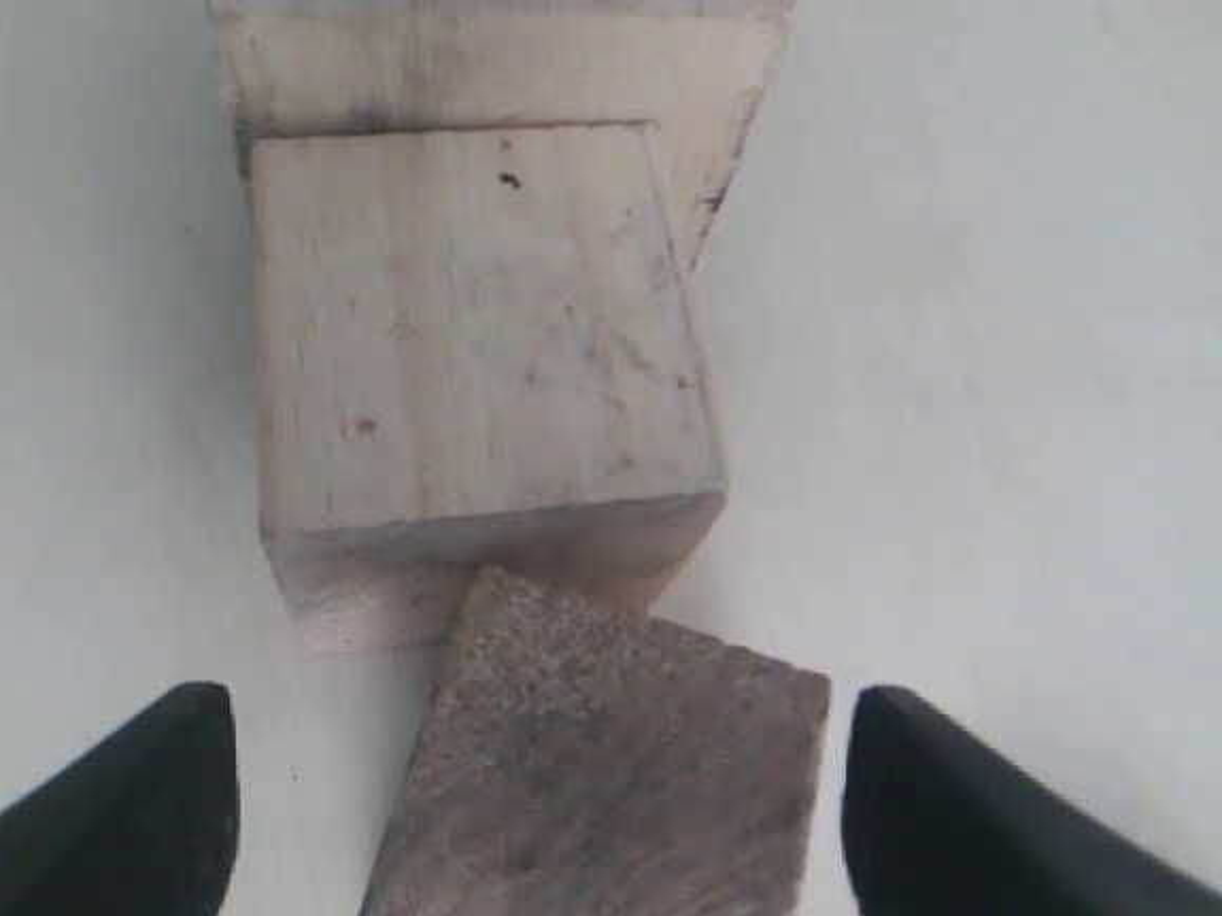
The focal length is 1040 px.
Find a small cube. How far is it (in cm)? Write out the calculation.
Location: (596, 819)
Edge pixels: (411, 757), (797, 882)
Span in pixels = sqrt((797 - 411)^2 + (882 - 757)^2) = 406 px
Physical span: about 4.6 cm
Distance = focal length * physical span / span in pixels = 1040 * 4.6 / 406 = 11.8 cm
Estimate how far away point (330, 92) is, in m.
0.136
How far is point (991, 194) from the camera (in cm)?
23.3
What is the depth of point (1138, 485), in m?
0.207
